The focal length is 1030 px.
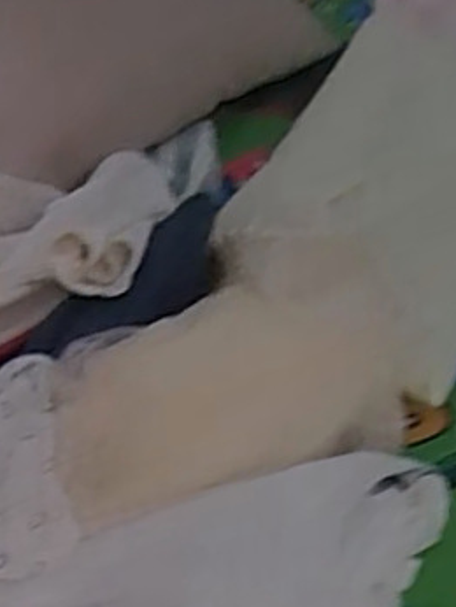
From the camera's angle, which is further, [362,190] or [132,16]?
[132,16]

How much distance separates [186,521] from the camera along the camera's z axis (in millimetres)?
696

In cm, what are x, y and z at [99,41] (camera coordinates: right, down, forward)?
(-11.7, -23.0, 95.7)

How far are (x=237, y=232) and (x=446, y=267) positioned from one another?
0.557 feet

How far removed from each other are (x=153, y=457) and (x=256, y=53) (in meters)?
0.486

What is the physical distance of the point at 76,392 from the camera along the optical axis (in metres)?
0.690

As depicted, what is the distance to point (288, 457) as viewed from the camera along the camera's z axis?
2.393ft

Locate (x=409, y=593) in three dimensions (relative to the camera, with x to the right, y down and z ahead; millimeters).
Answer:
(128, 204, 716)

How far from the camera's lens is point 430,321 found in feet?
2.501

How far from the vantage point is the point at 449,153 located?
2.859ft

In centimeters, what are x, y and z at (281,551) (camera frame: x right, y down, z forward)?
(3.8, 17.3, 70.6)

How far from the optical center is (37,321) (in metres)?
0.765

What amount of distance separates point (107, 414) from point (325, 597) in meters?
0.197

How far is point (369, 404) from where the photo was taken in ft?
2.466

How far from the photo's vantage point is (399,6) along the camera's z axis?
1.093 m

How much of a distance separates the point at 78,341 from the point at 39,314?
0.054m

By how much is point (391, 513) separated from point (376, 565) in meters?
0.041

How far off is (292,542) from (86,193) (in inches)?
13.04

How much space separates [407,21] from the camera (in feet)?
3.548
